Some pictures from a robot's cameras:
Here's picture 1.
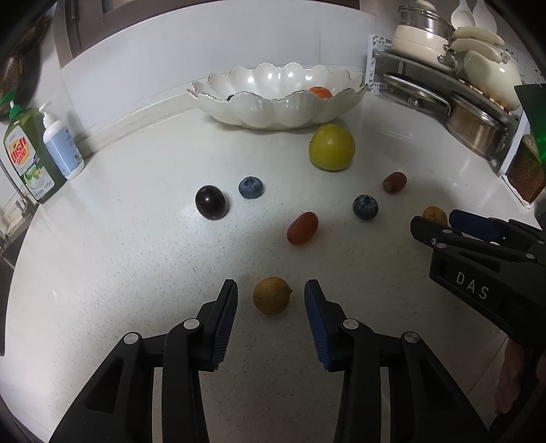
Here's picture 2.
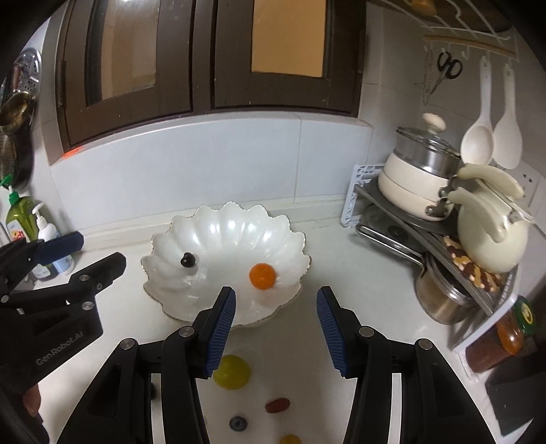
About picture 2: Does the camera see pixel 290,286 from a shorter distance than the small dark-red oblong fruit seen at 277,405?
No.
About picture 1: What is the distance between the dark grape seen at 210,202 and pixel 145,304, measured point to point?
9.7 centimetres.
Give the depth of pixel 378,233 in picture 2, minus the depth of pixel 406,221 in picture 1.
22.2 centimetres.
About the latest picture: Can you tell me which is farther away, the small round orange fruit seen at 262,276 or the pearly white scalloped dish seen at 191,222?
The pearly white scalloped dish.
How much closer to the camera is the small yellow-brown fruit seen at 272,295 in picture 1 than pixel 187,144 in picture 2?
23.5 centimetres.
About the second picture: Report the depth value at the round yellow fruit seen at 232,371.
21.1 centimetres.
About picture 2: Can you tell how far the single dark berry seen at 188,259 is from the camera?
36.9 centimetres.
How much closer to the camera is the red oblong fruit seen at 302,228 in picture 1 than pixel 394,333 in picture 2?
14.0 centimetres.
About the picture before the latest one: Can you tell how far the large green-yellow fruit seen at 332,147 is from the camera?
17.9 centimetres.
